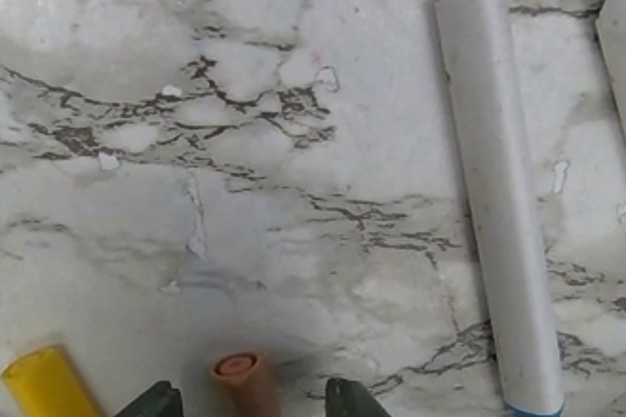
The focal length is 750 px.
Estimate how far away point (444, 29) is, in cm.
13.5
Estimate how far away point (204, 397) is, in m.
0.160
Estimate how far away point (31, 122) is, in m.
0.135
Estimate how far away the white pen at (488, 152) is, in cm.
13.8
